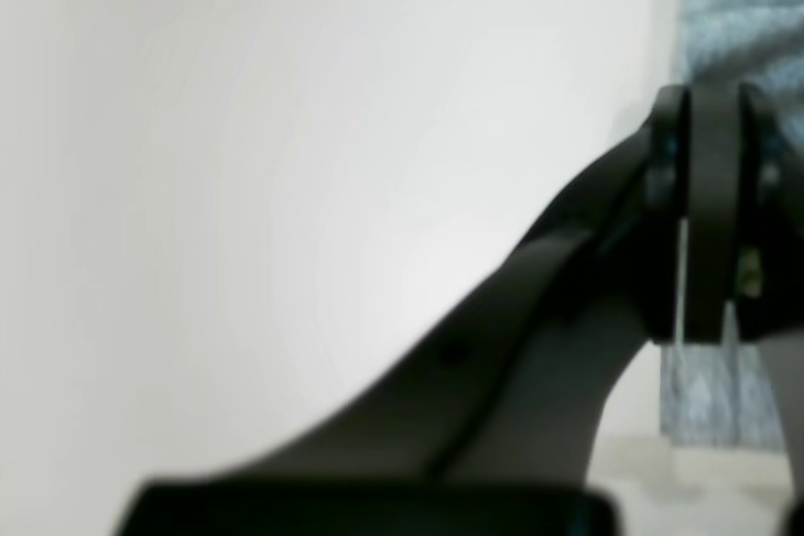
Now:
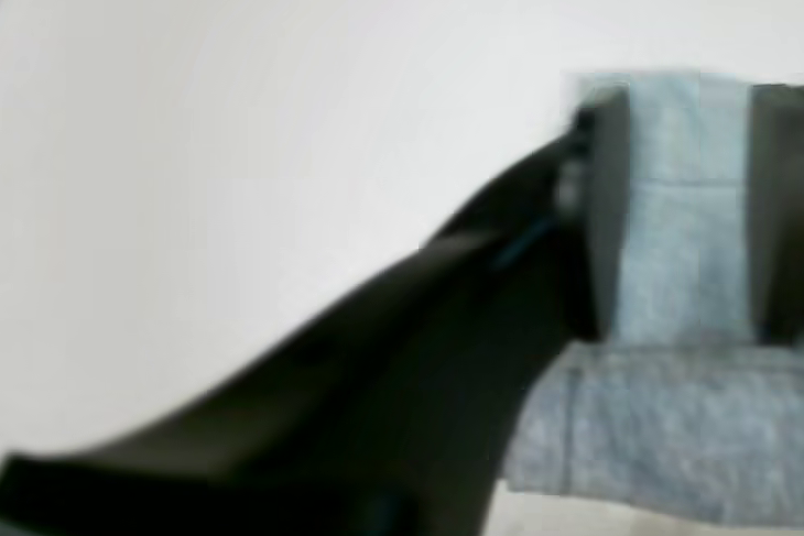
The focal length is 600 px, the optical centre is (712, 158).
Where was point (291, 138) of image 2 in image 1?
[76, 177]
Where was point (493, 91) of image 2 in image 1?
[291, 68]
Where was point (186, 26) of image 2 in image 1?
out of view
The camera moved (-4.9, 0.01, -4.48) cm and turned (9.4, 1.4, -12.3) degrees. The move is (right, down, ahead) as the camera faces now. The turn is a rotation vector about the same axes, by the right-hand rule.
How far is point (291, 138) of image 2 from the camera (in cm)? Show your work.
In image 1: (76, 177)
Lens distortion: too large to triangulate
Depth ≈ 23.4 cm
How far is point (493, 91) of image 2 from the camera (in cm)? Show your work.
In image 1: (291, 68)
Lens distortion: small
Without the rotation = (291, 68) rotated by (-9.4, -1.4, 12.3) degrees = (297, 77)
Shift in x = 297 - 493 = -196 px
Pixels from centre = 297 - 712 = -415 px
Depth = (focal length * move right - pixels from centre * move ahead) / shift = (600 * (-4.9) - (-415) * (-4.48)) / (-196) = (-2940 - 1859.2) / (-196) = -4799.2 / (-196) = 24.5 cm
